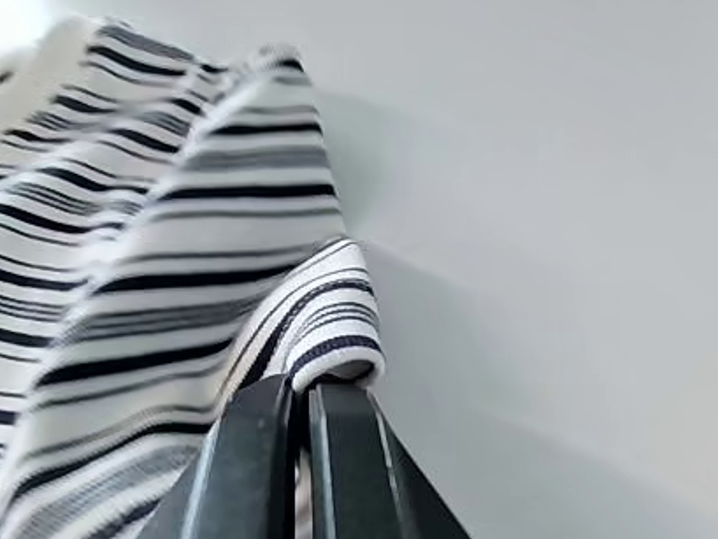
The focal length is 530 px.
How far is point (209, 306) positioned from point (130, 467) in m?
0.040

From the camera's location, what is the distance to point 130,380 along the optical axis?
10.9 cm

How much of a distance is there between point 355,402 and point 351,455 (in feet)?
0.044

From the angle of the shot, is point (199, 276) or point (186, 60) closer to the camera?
point (199, 276)

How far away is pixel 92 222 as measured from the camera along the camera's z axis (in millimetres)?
147

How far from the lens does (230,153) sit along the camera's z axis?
0.475 feet

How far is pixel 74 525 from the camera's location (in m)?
0.087

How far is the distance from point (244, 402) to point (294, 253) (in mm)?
54

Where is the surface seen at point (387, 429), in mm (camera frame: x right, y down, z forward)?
(4, 23, 75)

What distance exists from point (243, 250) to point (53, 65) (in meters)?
0.110

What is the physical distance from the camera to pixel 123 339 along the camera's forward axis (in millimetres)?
113

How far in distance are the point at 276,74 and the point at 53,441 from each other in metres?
0.118

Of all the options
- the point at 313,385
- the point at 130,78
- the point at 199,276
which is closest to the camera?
the point at 313,385

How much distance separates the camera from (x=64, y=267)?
0.452 feet

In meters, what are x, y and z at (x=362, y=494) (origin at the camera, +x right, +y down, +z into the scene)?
(0.001, 0.027, 0.062)

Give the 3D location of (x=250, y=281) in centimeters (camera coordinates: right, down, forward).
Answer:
(-2.6, 0.3, 12.5)

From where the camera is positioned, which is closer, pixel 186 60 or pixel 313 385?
pixel 313 385

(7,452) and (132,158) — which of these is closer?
(7,452)

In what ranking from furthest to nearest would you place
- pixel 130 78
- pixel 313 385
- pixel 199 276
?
pixel 130 78
pixel 199 276
pixel 313 385

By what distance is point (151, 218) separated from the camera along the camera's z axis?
0.131 metres

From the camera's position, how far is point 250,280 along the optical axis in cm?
12.5

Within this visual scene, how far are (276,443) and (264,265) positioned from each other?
6.4 cm

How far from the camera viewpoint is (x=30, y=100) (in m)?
0.177
